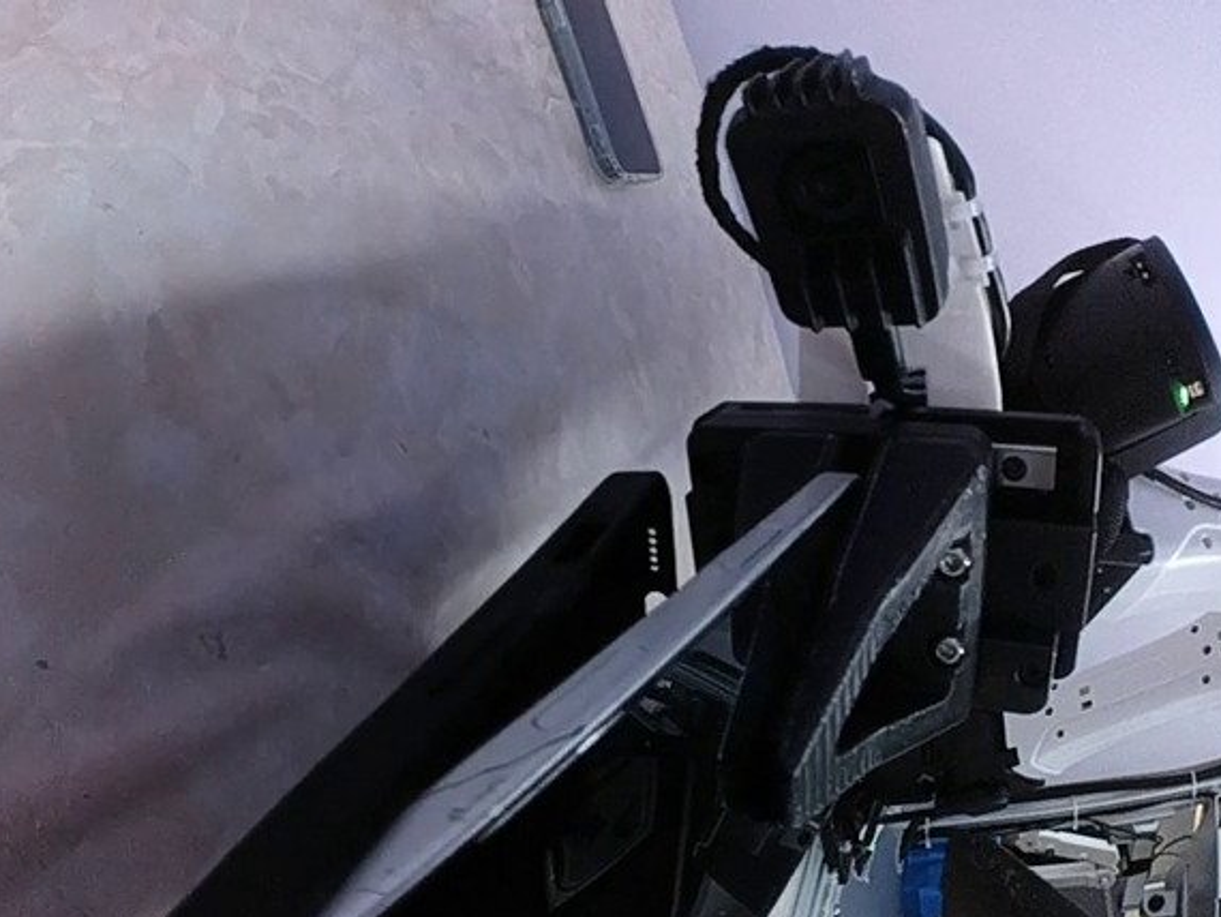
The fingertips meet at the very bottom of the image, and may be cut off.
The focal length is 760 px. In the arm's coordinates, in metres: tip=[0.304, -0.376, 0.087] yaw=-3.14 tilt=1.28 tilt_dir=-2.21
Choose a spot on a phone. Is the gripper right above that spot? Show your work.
Phone: pixel (581, 31)
Where the gripper would land: (643, 890)
Offset right in the image ≈ 0.062 m (measured parallel to the ground, though from here the point appears left of the landing spot)
Offset up in the image ≈ 0.344 m
Image right, in the arm's axes = (cos(yaw), sin(yaw)) = (cos(-3.14), sin(-3.14)) = (-1.000, -0.002)
Image up, in the arm's axes = (-sin(yaw), cos(yaw)) = (0.002, -1.000)
Move = offset right × image right + offset up × image up = 0.062 × (-1.000, -0.002) + 0.344 × (0.002, -1.000) = (-0.061, -0.344) m
New position = tip + move = (0.304, -0.376) + (-0.061, -0.344) = (0.243, -0.720) m
Distance to move = √((-0.061)² + (-0.344)²) = 0.349 m
Lined up (within 0.02 m)? 0.349 ≥ 0.02, so no
